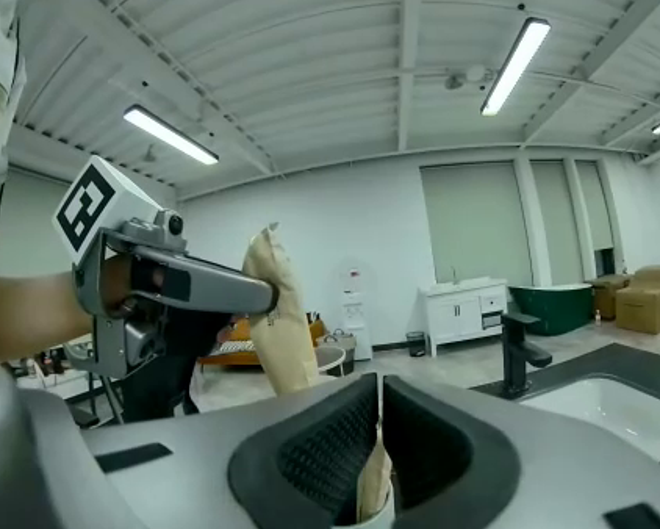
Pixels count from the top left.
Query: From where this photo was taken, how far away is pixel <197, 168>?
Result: 3557mm
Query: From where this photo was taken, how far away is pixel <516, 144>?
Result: 2725mm
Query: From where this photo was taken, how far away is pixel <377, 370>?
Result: 2725mm
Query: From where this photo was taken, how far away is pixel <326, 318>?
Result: 3522mm
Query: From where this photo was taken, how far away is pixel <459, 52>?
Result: 1559mm
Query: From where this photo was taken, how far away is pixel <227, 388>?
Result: 2648mm
